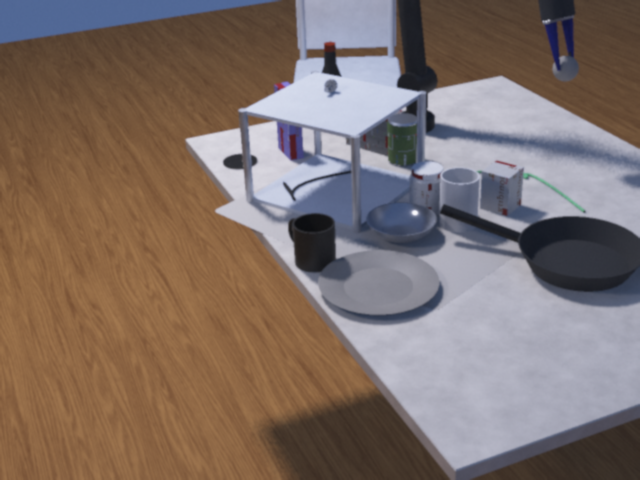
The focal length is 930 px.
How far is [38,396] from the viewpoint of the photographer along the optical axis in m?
2.828

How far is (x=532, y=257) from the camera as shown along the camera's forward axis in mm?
1847

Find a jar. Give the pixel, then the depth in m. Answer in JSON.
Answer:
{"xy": [426, 185], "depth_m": 1.966}

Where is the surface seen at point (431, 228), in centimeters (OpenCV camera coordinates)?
(22.7, -2.3, 189.9)

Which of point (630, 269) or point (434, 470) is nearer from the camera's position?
point (630, 269)

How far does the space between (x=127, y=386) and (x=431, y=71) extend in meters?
1.324

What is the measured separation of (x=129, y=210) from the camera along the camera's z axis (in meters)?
3.877

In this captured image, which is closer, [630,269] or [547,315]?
[547,315]

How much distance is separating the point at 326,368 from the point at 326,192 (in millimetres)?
926

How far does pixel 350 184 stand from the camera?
2151 mm

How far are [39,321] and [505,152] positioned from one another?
5.705ft

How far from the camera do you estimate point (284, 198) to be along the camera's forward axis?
6.894 feet

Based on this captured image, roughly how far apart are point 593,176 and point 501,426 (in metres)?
0.923

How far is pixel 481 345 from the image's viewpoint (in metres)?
1.607

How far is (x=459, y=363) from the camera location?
1.565m

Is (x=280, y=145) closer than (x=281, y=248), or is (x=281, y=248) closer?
(x=281, y=248)

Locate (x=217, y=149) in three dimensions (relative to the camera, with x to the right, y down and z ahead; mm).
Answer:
(-261, -230, 2375)

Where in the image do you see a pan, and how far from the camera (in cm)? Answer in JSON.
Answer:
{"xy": [569, 249], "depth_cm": 186.8}

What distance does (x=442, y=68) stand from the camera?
17.225 ft
